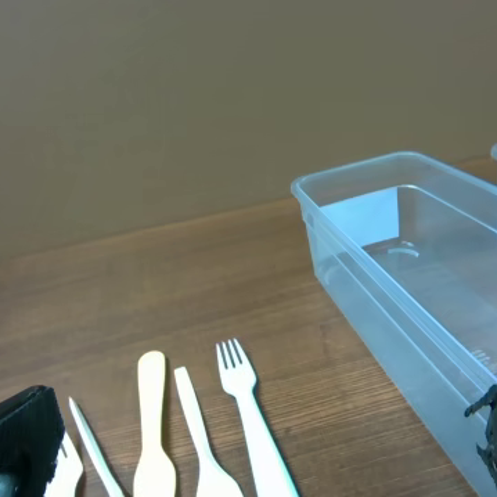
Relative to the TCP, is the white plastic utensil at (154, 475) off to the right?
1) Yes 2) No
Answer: 2
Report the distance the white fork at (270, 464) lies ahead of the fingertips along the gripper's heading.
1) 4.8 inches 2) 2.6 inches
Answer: 1
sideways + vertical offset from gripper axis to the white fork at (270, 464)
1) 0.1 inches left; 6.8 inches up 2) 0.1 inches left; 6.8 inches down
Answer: 2
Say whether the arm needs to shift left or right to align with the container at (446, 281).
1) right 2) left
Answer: 1
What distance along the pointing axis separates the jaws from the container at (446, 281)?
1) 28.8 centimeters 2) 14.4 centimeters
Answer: 1
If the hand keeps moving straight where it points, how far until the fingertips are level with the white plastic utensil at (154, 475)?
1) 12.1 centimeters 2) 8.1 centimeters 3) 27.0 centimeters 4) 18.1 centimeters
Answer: 1
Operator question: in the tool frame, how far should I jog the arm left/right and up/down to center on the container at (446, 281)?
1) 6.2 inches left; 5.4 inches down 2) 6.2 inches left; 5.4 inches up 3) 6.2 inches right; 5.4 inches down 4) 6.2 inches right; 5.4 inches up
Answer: 3
